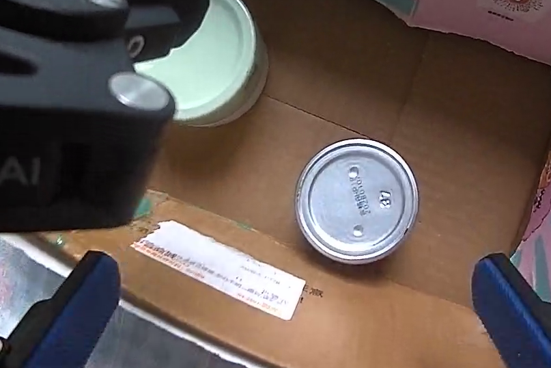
* **grip width for the small round silver tin near (358, 197):** 0.055 m
* **depth to the small round silver tin near (358, 197):** 0.184 m
